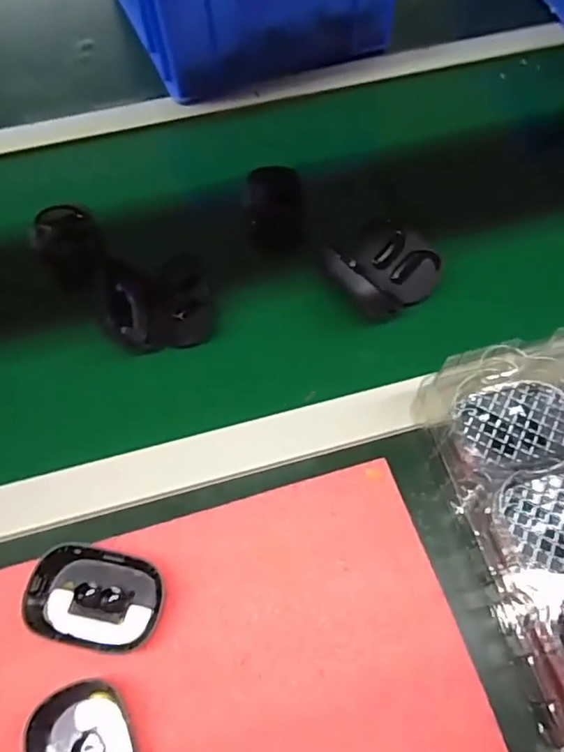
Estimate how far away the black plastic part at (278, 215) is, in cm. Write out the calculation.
Opposite edges: (275, 165), (275, 254)
Physical size ≈ 8.8 cm
Size in pixels = 254 - 165 = 89 px
Focal length ≈ 550 px
Depth = focal length × physical size / size in pixels = 550 × 8.8 / 89 = 54.4 cm
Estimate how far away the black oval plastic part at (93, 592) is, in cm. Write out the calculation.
Opposite edges: (28, 582), (158, 617)
Physical size ≈ 8.9 cm
Size in pixels = √((158 - 28)² + (617 - 582)²) = 135 px
Depth = focal length × physical size / size in pixels = 550 × 8.9 / 135 = 36.3 cm
